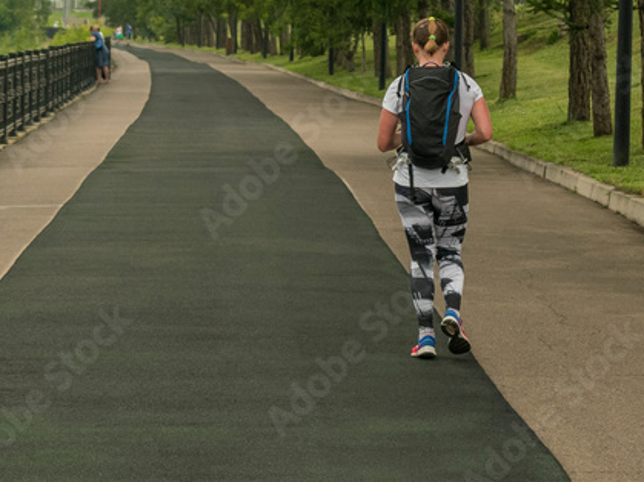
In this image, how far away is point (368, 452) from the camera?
284 inches

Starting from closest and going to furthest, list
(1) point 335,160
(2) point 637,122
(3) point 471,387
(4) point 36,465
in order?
(4) point 36,465 < (3) point 471,387 < (1) point 335,160 < (2) point 637,122

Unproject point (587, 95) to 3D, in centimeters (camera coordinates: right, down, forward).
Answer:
(478, -261, 2973)

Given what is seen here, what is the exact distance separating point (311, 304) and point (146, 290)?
51.3 inches

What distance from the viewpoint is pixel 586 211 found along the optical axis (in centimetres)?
1806

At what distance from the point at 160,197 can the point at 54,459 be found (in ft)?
39.1

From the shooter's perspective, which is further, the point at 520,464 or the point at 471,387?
the point at 471,387

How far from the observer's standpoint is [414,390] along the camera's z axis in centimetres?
856

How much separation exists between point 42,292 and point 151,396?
3640mm

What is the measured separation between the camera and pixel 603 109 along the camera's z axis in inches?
1043

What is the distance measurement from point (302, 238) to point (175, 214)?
2431 millimetres

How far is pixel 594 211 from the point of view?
18074 millimetres

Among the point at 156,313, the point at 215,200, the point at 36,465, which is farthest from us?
the point at 215,200

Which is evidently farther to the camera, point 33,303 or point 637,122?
point 637,122

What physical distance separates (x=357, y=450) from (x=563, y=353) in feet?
8.81

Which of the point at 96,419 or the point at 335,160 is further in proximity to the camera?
the point at 335,160

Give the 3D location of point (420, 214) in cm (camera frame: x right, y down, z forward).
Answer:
(57, -16, 966)

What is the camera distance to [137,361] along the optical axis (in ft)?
30.4

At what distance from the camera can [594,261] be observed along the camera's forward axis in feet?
45.3

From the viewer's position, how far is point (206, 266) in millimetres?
13175

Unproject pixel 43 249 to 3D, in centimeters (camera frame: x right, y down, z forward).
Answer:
(-233, 7, 1423)

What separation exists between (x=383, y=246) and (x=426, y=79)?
523 centimetres

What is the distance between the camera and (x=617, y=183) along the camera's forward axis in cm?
1931
